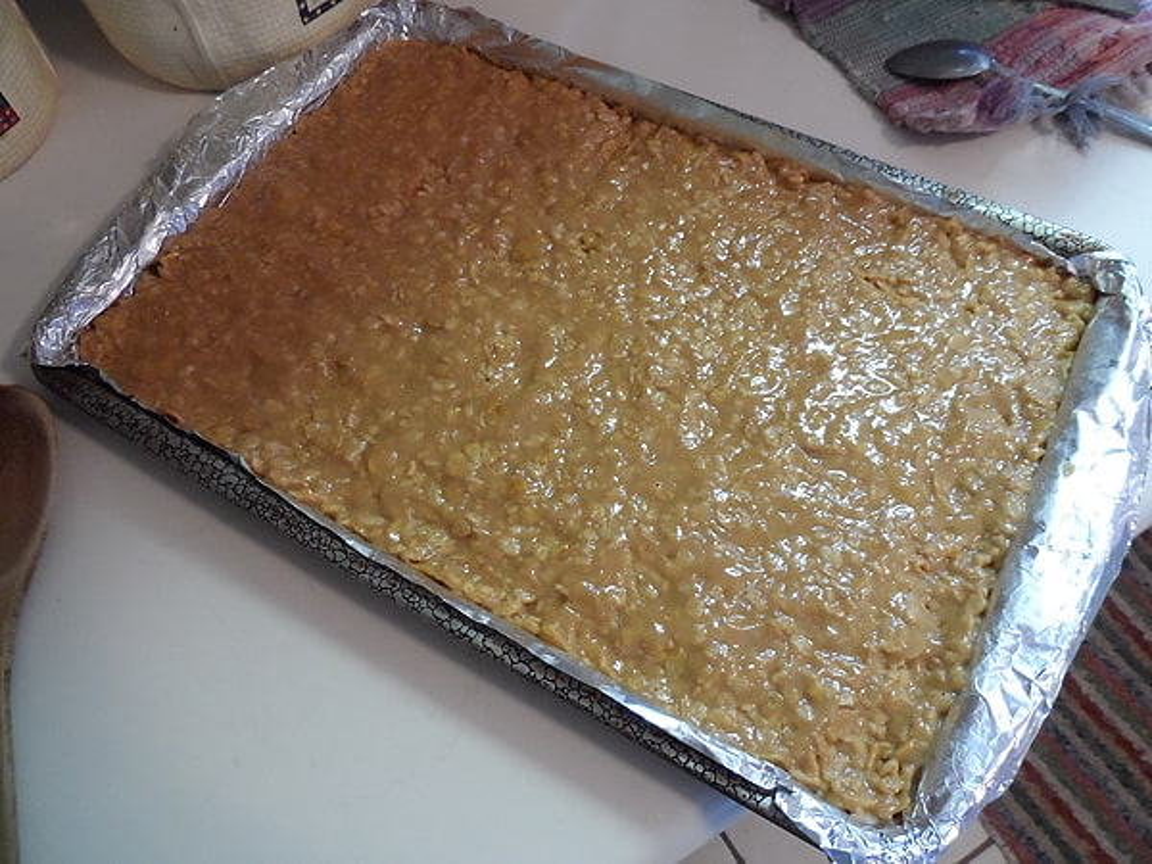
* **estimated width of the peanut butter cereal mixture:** 22.7 cm
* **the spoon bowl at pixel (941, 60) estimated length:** 5.6 cm
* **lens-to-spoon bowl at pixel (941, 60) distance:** 76.7 cm
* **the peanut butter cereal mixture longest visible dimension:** 37.9 cm
